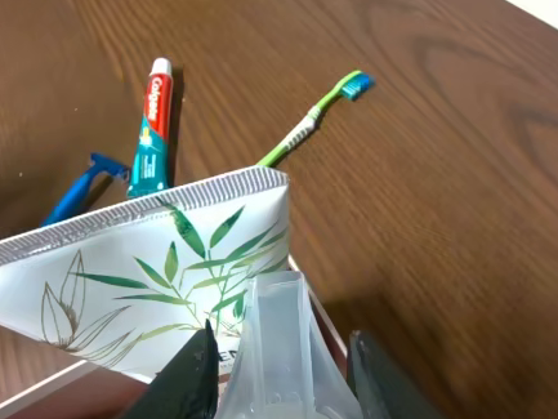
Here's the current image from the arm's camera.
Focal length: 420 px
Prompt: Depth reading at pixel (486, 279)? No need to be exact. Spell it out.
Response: eleven inches

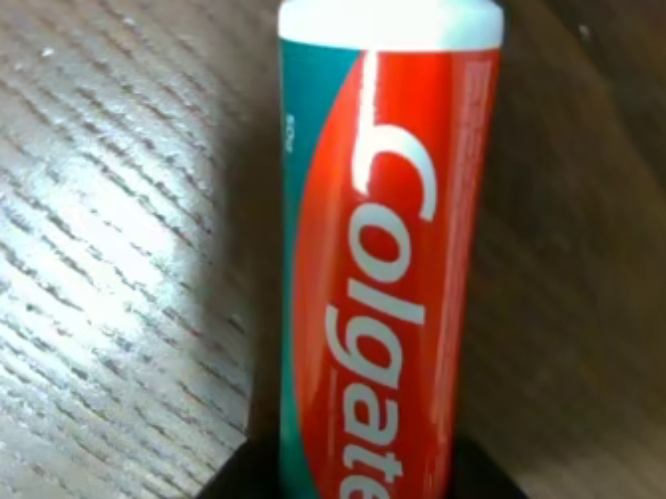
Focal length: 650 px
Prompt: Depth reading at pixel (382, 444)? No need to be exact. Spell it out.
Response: three inches

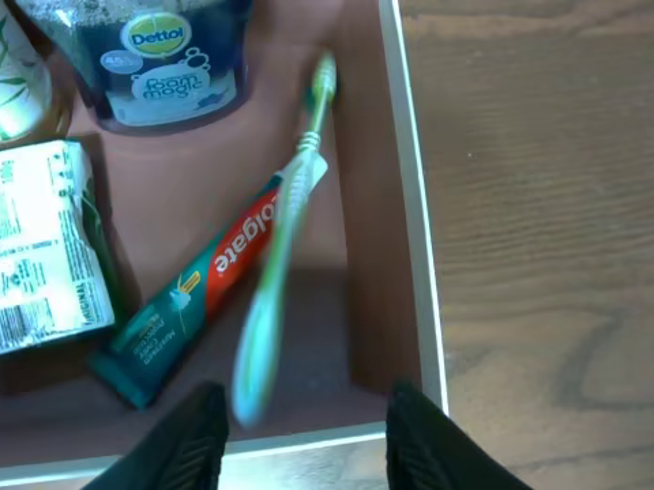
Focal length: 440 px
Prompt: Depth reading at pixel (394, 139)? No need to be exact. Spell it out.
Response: six inches

